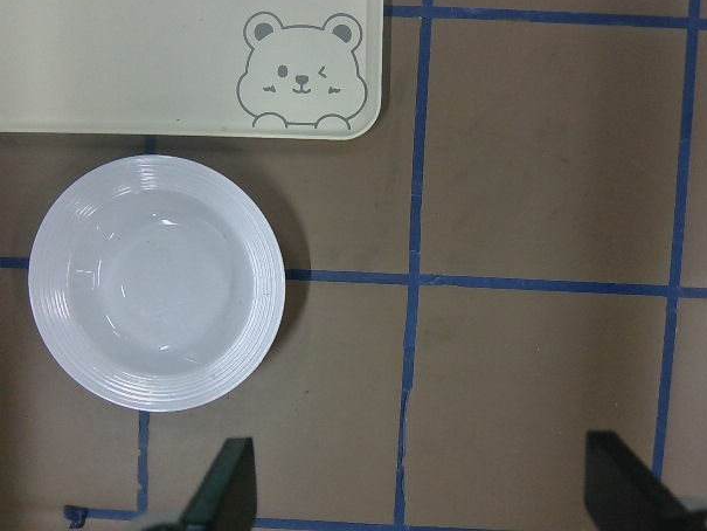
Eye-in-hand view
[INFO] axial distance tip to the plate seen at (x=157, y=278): 33.6 centimeters
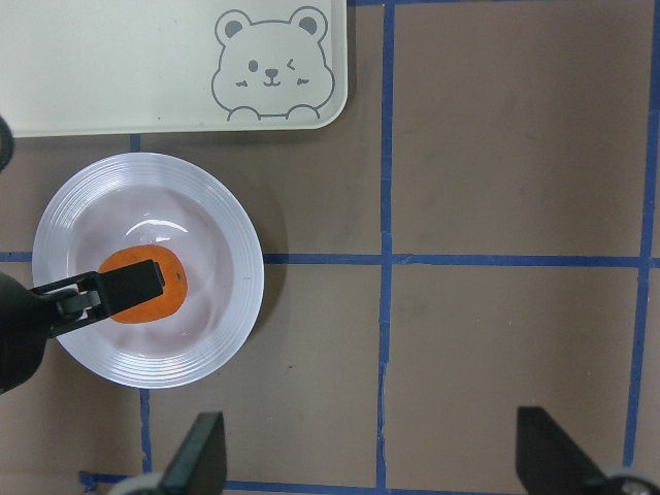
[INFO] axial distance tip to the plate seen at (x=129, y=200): 30.2 centimeters
